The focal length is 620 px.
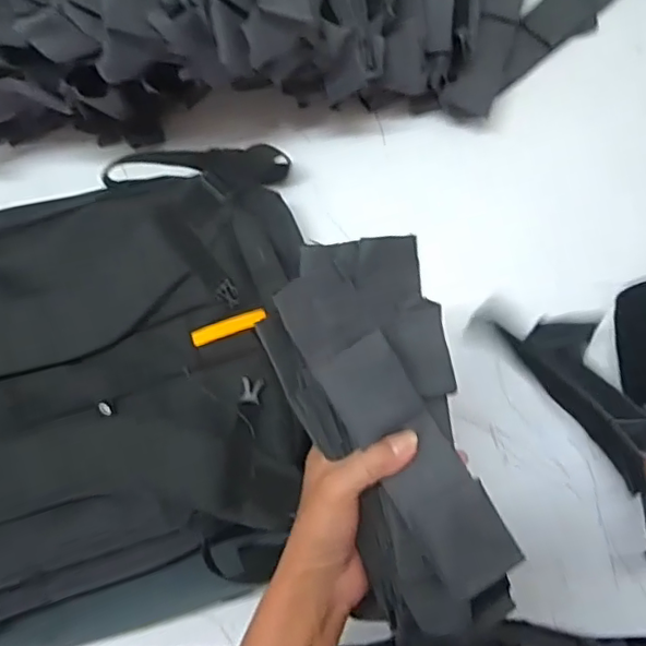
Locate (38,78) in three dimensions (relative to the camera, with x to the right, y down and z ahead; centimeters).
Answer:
(-21.2, -18.3, 47.0)

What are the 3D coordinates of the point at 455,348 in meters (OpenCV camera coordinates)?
(0.118, 0.022, 0.551)

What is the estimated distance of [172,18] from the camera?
409mm

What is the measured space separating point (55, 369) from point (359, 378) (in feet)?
0.973

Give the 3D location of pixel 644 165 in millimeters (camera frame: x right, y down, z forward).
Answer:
(301, -147, 561)

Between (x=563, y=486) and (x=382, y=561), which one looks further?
(x=563, y=486)

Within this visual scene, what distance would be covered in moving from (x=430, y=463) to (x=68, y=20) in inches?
14.24

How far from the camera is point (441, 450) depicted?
357 mm

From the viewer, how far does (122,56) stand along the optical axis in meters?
0.427

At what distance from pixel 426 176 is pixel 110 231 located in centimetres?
28.2

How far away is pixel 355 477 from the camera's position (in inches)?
13.66

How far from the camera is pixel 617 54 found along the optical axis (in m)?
0.569

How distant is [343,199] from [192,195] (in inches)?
5.79

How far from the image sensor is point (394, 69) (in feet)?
1.695

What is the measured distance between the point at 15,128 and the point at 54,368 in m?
0.234

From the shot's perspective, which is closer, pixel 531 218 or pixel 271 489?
pixel 271 489

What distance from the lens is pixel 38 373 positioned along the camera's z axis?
53.3cm

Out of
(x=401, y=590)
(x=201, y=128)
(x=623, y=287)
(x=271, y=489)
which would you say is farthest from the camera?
(x=201, y=128)

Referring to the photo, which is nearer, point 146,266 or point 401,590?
point 401,590

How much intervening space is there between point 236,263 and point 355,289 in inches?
6.97

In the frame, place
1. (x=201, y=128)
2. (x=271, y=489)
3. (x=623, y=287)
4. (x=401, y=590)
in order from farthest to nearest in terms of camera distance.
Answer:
(x=201, y=128) → (x=623, y=287) → (x=271, y=489) → (x=401, y=590)

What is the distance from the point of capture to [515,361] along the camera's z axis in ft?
1.796

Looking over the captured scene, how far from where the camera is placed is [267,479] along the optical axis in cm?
47.0
